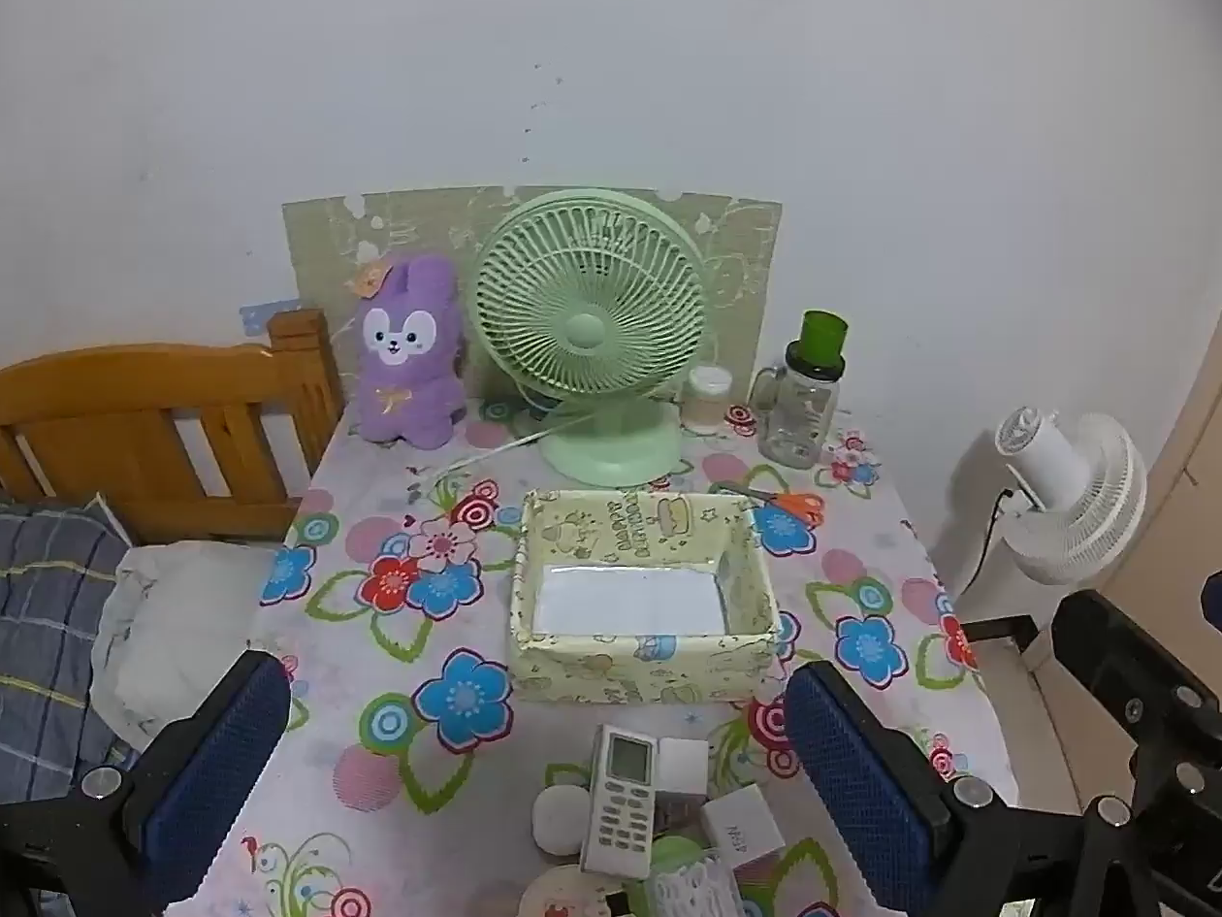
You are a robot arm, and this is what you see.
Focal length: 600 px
depth from camera for the pale yellow box seen at (565, 527)
a. 53 cm b. 103 cm
a. 53 cm
I'm curious how wide the green desk fan seen at (587, 299) is.
a. 21 cm b. 11 cm c. 5 cm
a. 21 cm
Would you say the small white box seen at (738, 820) or the green desk fan seen at (587, 299) is farther from the camera?
a. the small white box b. the green desk fan
b. the green desk fan
